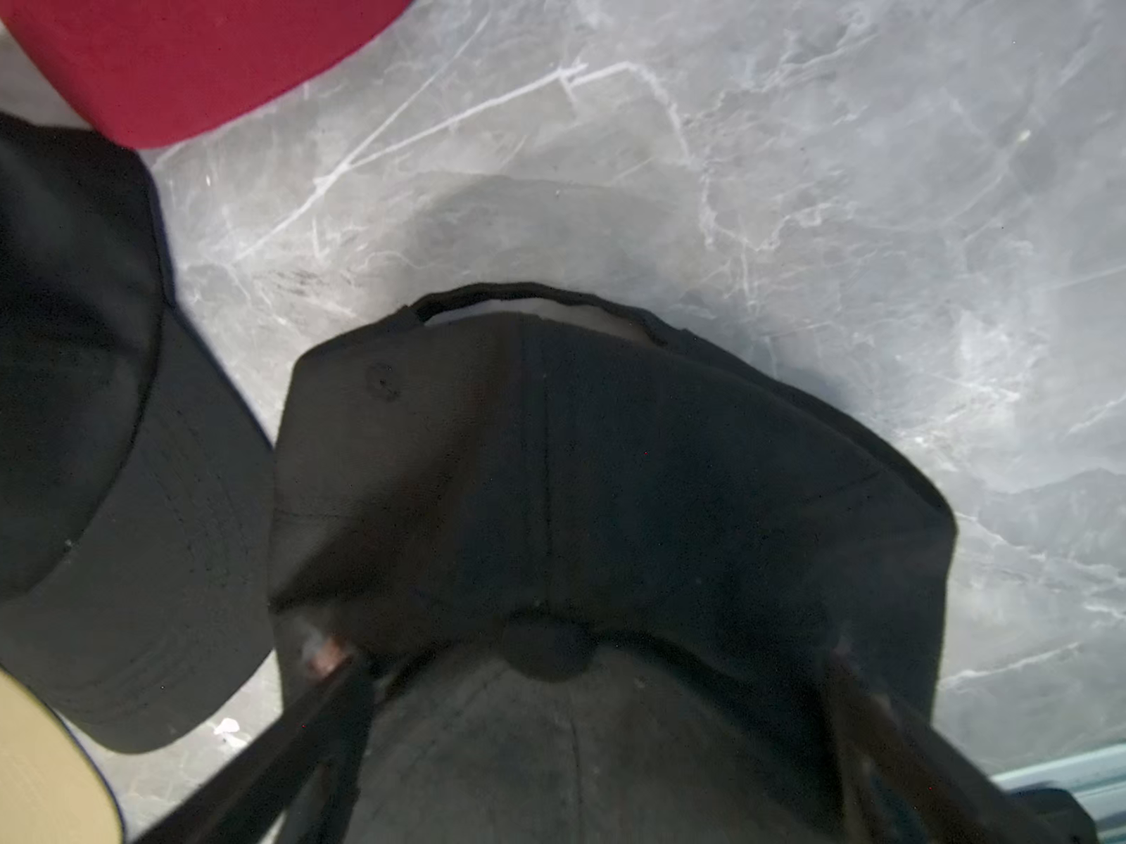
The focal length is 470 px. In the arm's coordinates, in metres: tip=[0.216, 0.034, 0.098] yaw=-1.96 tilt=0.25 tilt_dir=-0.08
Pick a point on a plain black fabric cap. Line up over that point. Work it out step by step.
Plain black fabric cap: pixel (106, 461)
Spot straight below the gripper: (618, 496)
Offset right in the image: about -0.185 m
Offset up in the image: about 0.016 m
Image right, in the arm's axes = (cos(yaw), sin(yaw)) = (cos(-1.96), sin(-1.96)) = (-0.379, -0.925)
Image up, in the arm's axes = (-sin(yaw), cos(yaw)) = (0.925, -0.379)
Move = offset right * image right + offset up * image up = -0.185 * (-0.379, -0.925) + 0.016 * (0.925, -0.379) = (0.085, 0.165) m
New position = tip + move = (0.216, 0.034) + (0.085, 0.165) = (0.301, 0.199) m
Distance to move = sqrt(0.085^2 + 0.165^2) = 0.186 m
Lined up already (within 0.02 m)? 0.186 >= 0.02, so no
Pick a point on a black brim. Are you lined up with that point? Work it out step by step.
Black brim: pixel (134, 640)
Spot straight below the gripper: (618, 496)
Offset right in the image: about -0.202 m
Offset up in the image: about -0.062 m
Image right, in the arm's axes = (cos(yaw), sin(yaw)) = (cos(-1.96), sin(-1.96)) = (-0.379, -0.925)
Image up, in the arm's axes = (-sin(yaw), cos(yaw)) = (0.925, -0.379)
Move = offset right * image right + offset up * image up = -0.202 * (-0.379, -0.925) + (-0.062) * (0.925, -0.379) = (0.019, 0.210) m
New position = tip + move = (0.216, 0.034) + (0.019, 0.210) = (0.235, 0.244) m
Distance to move = sqrt(0.019^2 + 0.210^2) = 0.211 m
Lined up (within 0.02 m)? 0.211 >= 0.02, so no
